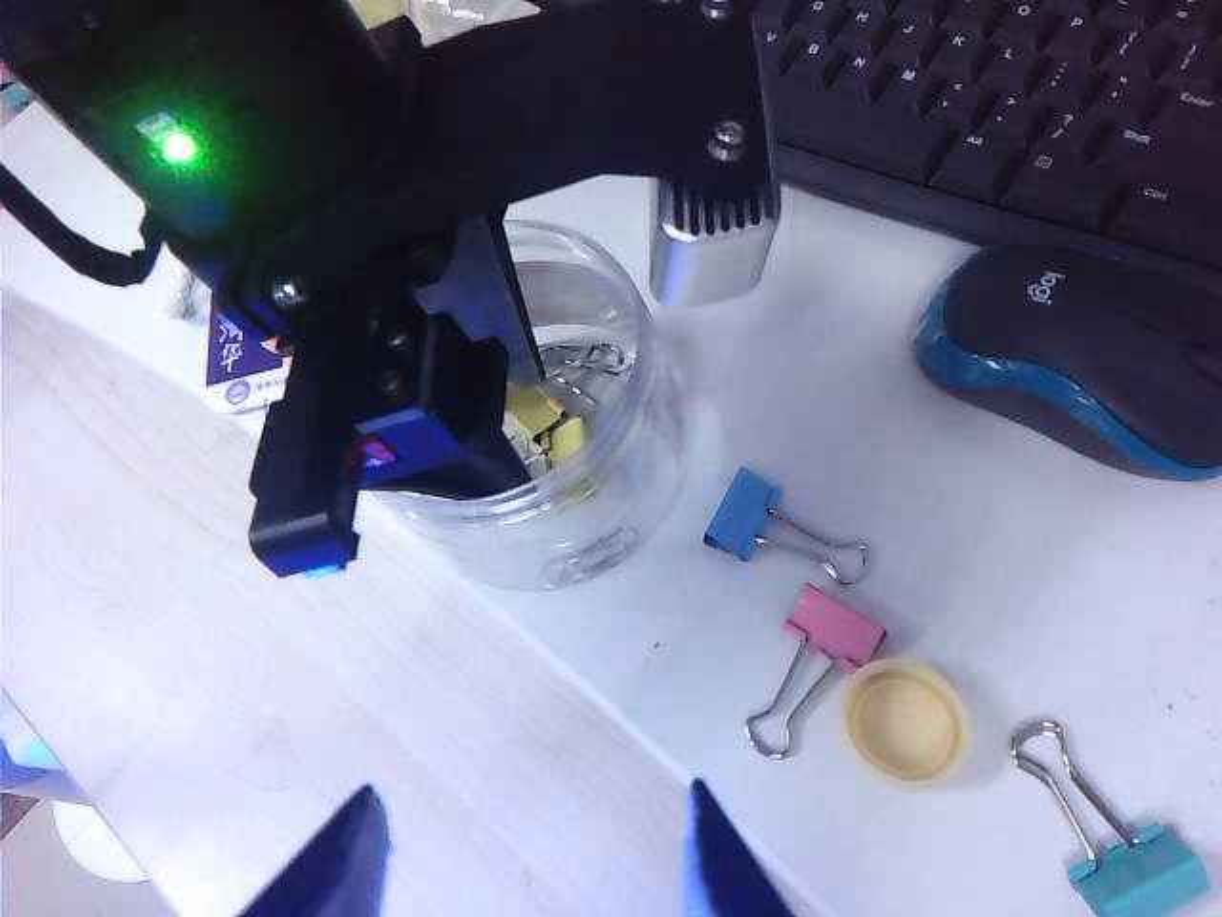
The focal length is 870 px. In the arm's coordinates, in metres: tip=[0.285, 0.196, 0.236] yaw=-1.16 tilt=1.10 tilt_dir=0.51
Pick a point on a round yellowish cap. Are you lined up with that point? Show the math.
Round yellowish cap: at (905, 717)
Going straight down, the gripper lands at: (715, 907)
Offset right in the picture ~ 0.055 m
Offset up in the picture ~ 0.046 m
Picture right, in the arm's axes = (cos(yaw), sin(yaw)) = (cos(-1.16), sin(-1.16)) = (0.399, -0.917)
Picture up, in the arm's axes = (-sin(yaw), cos(yaw)) = (0.917, 0.399)
Move = offset right * picture right + offset up * picture up = 0.055 * (0.399, -0.917) + 0.046 * (0.917, 0.399) = (0.064, -0.032) m
New position = tip + move = (0.285, 0.196) + (0.064, -0.032) = (0.349, 0.164) m
Length of the move = sqrt(0.064**2 + (-0.032)**2) = 0.072 m
Lined up (within 0.02 m)? 0.072 >= 0.02, so no
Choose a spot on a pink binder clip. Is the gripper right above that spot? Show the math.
Pink binder clip: at (850, 639)
Going straight down, the gripper lands at: (715, 907)
Offset right in the picture ~ 0.042 m
Offset up in the picture ~ 0.067 m
Picture right, in the arm's axes = (cos(yaw), sin(yaw)) = (cos(-1.16), sin(-1.16)) = (0.399, -0.917)
Picture up, in the arm's axes = (-sin(yaw), cos(yaw)) = (0.917, 0.399)
Move = offset right * picture right + offset up * picture up = 0.042 * (0.399, -0.917) + 0.067 * (0.917, 0.399) = (0.078, -0.012) m
New position = tip + move = (0.285, 0.196) + (0.078, -0.012) = (0.363, 0.184) m
Length of the move = sqrt(0.078**2 + (-0.012)**2) = 0.079 m
Lined up (within 0.02 m)? 0.079 >= 0.02, so no
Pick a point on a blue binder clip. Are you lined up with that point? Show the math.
Blue binder clip: at (749, 507)
Going straight down, the gripper lands at: (715, 907)
Offset right in the picture ~ 0.016 m
Offset up in the picture ~ 0.110 m
Picture right, in the arm's axes = (cos(yaw), sin(yaw)) = (cos(-1.16), sin(-1.16)) = (0.399, -0.917)
Picture up, in the arm's axes = (-sin(yaw), cos(yaw)) = (0.917, 0.399)
Move = offset right * picture right + offset up * picture up = 0.016 * (0.399, -0.917) + 0.110 * (0.917, 0.399) = (0.107, 0.029) m
New position = tip + move = (0.285, 0.196) + (0.107, 0.029) = (0.392, 0.225) m
Length of the move = sqrt(0.107**2 + 0.029**2) = 0.111 m
Lined up (within 0.02 m)? 0.111 >= 0.02, so no
